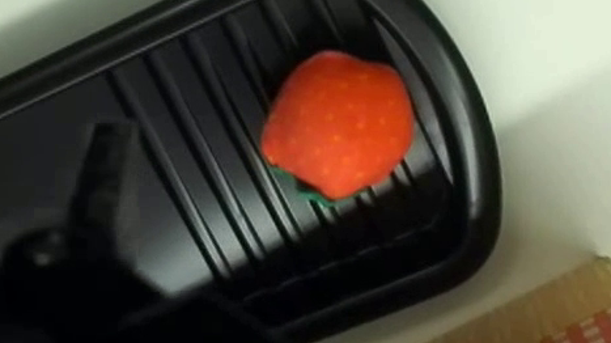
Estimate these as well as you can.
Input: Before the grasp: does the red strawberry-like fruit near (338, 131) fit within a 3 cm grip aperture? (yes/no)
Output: no
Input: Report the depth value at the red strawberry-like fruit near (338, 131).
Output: 34.2 cm
